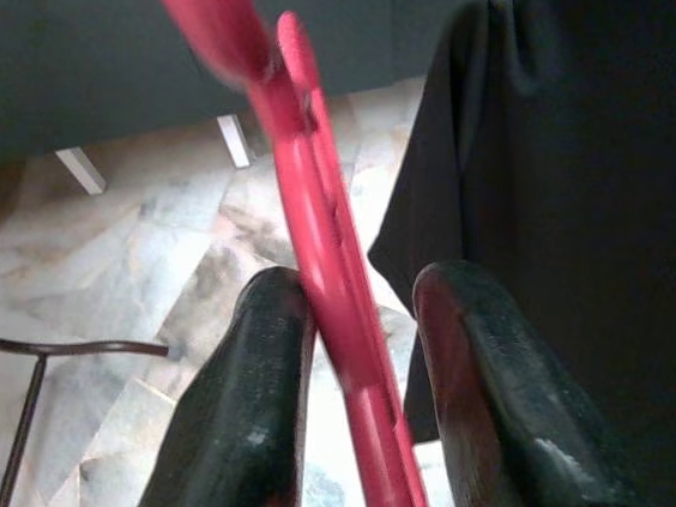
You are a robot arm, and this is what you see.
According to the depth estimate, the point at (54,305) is 105.4 centimetres from the camera.
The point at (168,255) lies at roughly 109.0 centimetres from the camera.
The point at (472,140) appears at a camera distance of 23.0 centimetres.
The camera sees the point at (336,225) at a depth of 9.5 centimetres.
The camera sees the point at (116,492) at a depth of 80.5 centimetres.
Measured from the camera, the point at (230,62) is 7.6 centimetres away.
